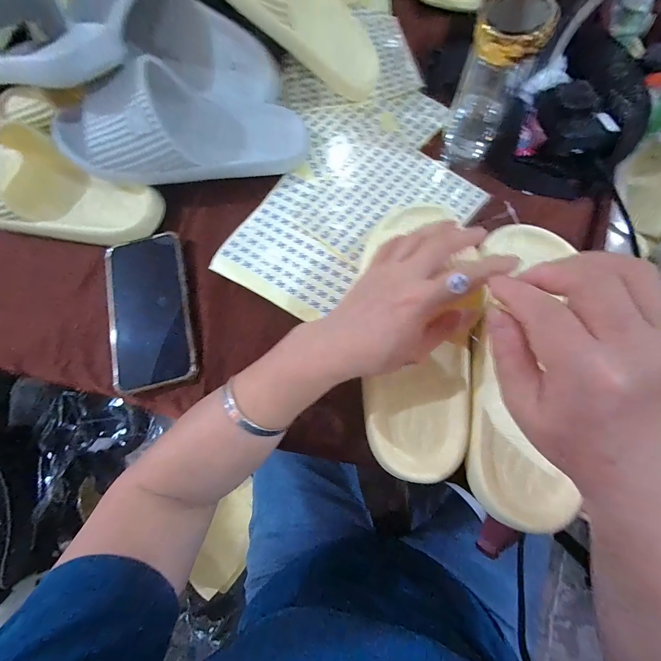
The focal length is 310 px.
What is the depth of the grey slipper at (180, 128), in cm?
34.1
